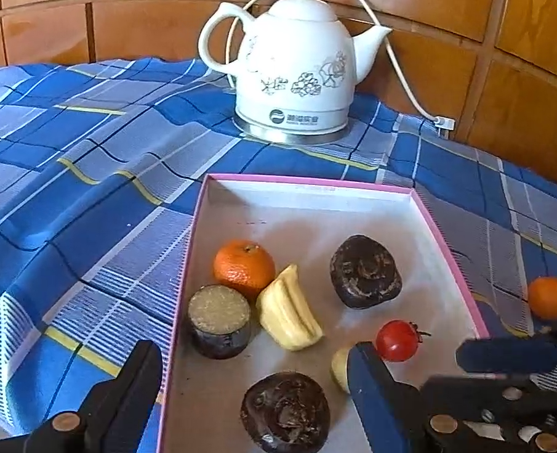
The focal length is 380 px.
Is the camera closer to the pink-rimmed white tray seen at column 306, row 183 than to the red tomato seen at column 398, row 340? No.
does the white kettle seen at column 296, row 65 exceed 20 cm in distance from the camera Yes.
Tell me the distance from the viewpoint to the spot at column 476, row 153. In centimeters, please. 51.4 cm.
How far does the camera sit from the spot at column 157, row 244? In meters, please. 0.284 m.
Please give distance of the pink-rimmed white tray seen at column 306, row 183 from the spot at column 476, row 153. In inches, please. 13.7 in.
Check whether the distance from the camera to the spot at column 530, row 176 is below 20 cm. No.
